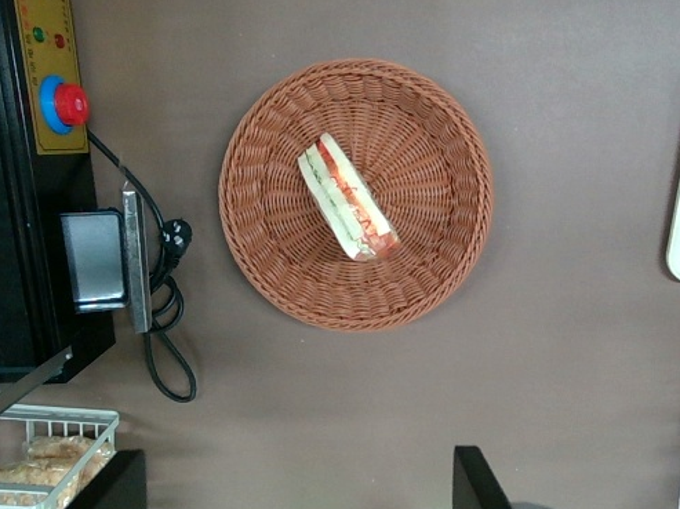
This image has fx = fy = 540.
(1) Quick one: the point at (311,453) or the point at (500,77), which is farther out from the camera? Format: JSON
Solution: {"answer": "point at (311,453)"}
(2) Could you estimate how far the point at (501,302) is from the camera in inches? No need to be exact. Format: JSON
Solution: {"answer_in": 25}
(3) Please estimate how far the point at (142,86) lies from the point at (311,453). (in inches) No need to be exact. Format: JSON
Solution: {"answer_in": 19}
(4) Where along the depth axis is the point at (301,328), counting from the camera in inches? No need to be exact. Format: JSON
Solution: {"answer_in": 26}
